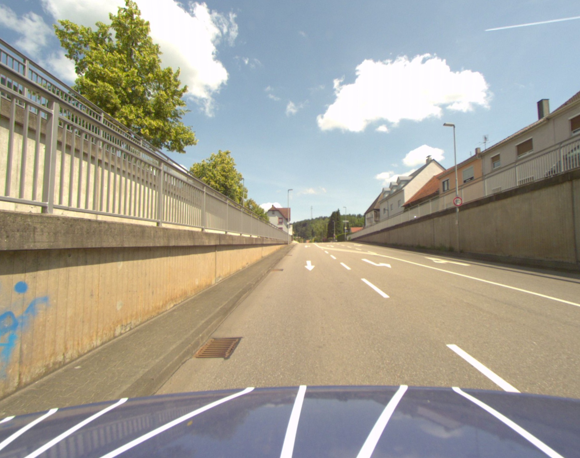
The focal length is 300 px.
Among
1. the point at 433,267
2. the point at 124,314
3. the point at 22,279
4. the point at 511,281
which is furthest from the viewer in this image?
the point at 433,267

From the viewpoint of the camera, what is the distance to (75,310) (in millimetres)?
3531

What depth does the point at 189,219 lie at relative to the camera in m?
7.21

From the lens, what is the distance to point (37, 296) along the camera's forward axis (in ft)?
10.0

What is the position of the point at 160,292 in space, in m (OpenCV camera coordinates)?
(-2.36, 1.17, 5.55)

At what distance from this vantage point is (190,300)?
272 inches

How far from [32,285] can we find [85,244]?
0.69m

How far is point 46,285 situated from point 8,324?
489mm

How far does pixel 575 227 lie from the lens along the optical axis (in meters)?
10.5

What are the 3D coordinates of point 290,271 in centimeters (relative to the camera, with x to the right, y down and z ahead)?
(5, 200, 1406)

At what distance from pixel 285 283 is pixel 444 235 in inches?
601

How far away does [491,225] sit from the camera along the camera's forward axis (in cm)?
1544

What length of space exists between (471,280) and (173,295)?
9319 millimetres

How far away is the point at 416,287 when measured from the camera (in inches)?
354

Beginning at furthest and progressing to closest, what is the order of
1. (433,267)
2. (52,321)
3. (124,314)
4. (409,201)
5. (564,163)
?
(409,201), (433,267), (564,163), (124,314), (52,321)

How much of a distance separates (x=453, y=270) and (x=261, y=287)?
871 centimetres

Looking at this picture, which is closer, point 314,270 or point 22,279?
point 22,279

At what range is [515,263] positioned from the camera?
524 inches

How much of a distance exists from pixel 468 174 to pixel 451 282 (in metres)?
25.9

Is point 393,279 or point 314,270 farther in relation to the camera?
point 314,270

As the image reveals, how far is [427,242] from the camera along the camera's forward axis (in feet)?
78.1

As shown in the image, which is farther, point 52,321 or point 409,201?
point 409,201

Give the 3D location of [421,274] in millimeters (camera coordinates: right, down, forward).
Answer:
(5366, 1840, 11881)
